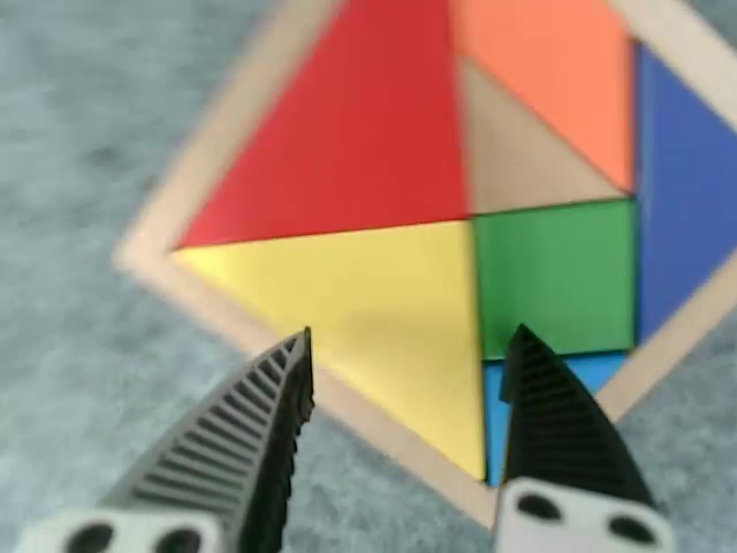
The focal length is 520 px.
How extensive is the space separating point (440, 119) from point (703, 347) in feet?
0.296

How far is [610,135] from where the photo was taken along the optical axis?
113 millimetres

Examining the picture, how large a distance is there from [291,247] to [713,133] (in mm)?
96

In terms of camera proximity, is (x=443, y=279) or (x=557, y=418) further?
(x=443, y=279)

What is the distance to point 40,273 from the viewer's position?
0.132 meters

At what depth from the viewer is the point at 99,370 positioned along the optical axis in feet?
0.456

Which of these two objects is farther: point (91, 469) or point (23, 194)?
point (91, 469)

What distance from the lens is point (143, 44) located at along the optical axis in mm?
117

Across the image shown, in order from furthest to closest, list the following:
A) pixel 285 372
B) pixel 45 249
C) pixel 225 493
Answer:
pixel 45 249, pixel 285 372, pixel 225 493

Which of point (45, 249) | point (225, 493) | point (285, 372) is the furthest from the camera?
point (45, 249)

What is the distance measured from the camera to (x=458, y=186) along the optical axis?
0.115 metres

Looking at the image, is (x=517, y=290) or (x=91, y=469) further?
(x=91, y=469)

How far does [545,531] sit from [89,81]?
5.02 inches

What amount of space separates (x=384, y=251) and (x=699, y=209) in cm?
7.2

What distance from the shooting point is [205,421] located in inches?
3.74

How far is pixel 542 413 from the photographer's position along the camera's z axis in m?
0.096

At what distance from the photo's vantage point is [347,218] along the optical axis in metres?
0.117

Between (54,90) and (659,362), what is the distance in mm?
157

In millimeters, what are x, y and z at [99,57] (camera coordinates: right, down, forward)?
(-60, -50, 118)

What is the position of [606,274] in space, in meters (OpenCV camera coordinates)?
(0.056, -0.001, 0.121)

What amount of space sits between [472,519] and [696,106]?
0.119 m

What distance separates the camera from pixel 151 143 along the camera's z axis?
12.3 centimetres

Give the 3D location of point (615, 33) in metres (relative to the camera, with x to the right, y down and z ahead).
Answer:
(0.051, -0.050, 0.107)
